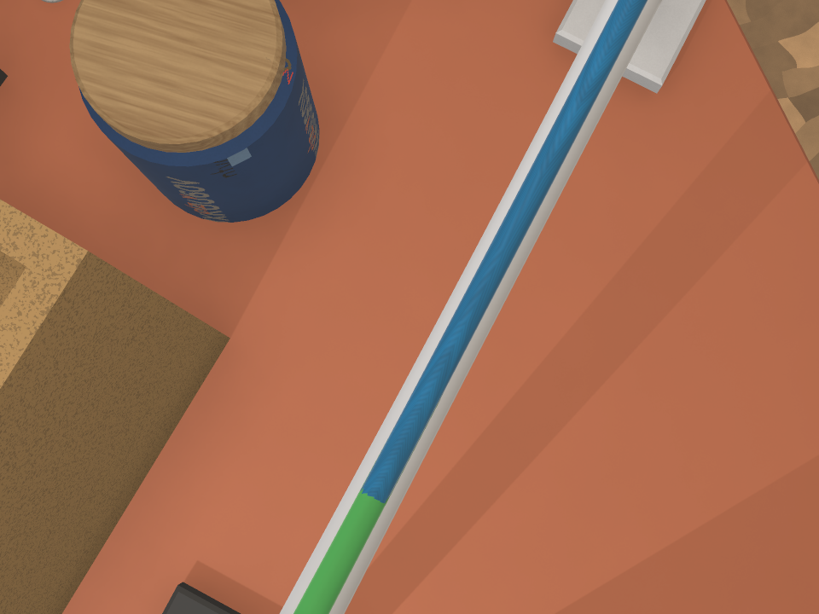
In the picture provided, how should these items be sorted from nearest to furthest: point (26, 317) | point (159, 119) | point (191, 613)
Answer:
point (26, 317)
point (159, 119)
point (191, 613)

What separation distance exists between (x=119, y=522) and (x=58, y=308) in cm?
23.1

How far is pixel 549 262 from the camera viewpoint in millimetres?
501

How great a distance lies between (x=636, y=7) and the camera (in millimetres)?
251

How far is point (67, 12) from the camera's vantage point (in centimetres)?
51.9

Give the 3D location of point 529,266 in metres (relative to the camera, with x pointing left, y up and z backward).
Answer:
(-0.058, 0.020, -0.501)

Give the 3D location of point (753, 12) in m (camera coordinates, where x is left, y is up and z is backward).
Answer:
(-0.453, 0.388, -1.362)

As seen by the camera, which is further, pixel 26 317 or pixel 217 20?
pixel 217 20

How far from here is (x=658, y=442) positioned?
1.605 ft

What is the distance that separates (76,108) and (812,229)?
366 millimetres

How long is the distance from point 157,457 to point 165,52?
19.7cm

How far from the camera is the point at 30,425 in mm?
309

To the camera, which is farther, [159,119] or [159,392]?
[159,392]

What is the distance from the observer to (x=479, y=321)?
9.72 inches

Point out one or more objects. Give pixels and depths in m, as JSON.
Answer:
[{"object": "jar", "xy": [200, 99], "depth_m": 0.382}]

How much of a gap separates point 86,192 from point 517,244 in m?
0.319

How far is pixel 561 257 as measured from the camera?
501mm

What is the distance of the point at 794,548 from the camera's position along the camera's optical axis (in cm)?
48.2
